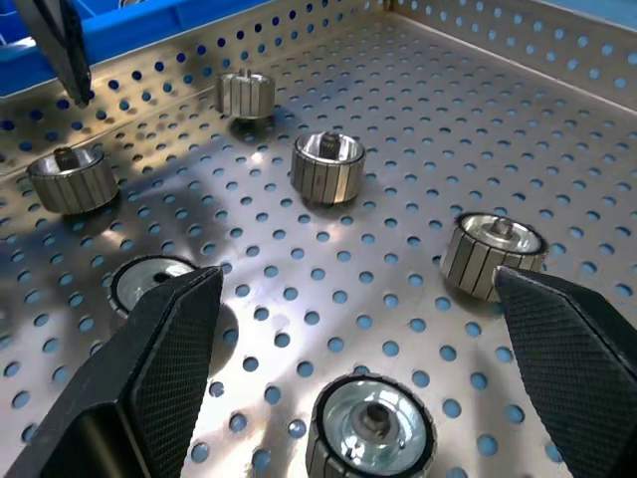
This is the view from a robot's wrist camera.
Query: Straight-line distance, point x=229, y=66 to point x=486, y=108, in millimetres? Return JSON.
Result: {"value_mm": 180}
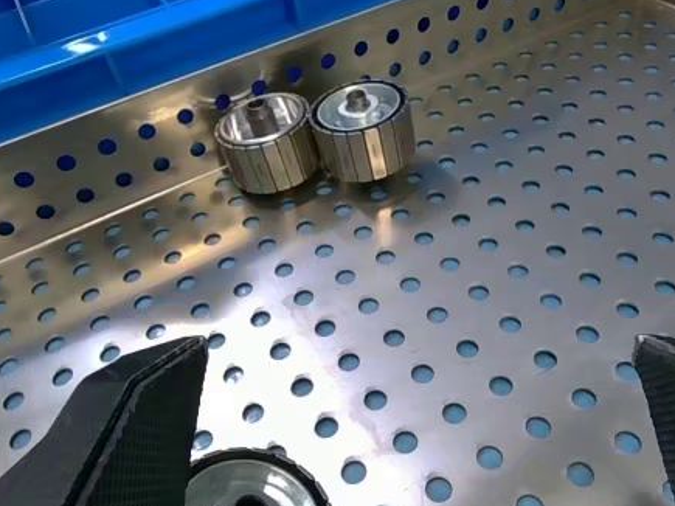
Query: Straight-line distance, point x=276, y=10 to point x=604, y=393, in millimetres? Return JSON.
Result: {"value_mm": 177}
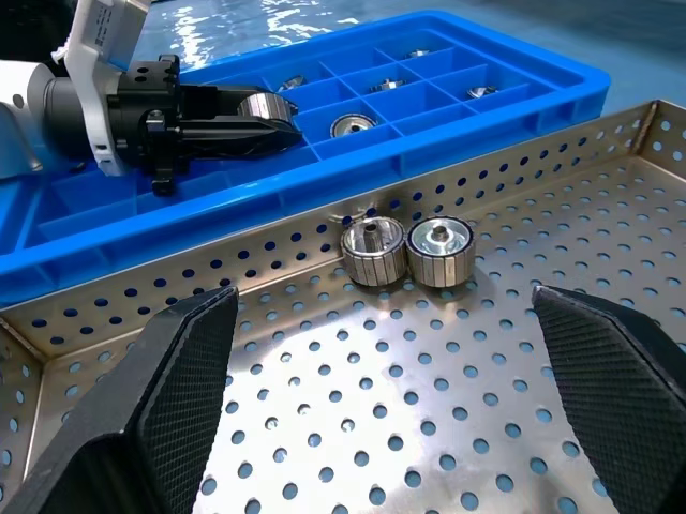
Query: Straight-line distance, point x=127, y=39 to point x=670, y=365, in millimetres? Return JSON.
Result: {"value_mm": 264}
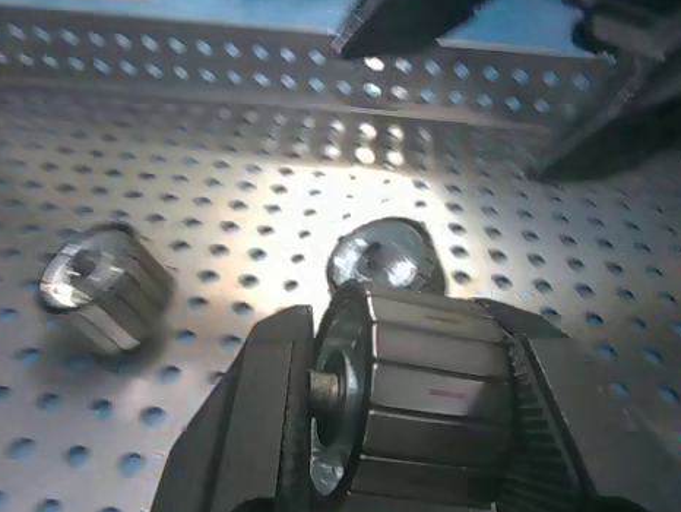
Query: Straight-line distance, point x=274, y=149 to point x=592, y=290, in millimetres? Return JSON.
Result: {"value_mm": 151}
